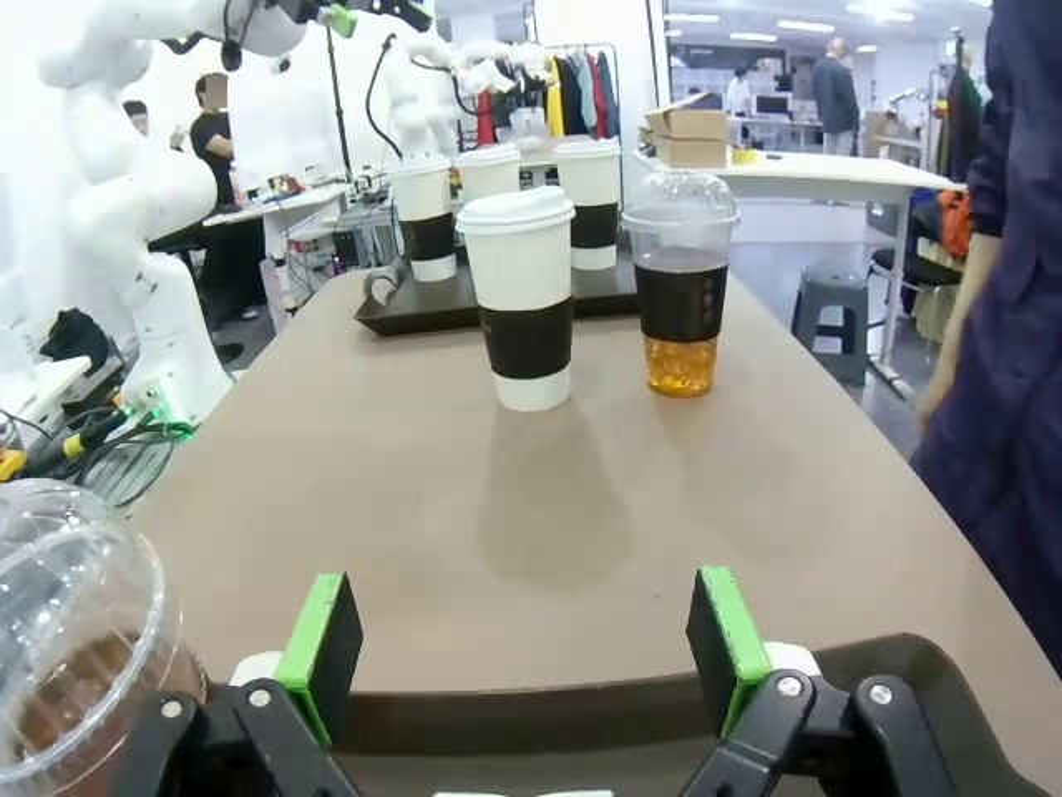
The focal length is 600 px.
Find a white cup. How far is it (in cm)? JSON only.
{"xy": [518, 233], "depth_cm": 40.4}
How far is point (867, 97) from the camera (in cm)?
491.1
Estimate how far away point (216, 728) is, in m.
0.083
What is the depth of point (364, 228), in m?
2.394
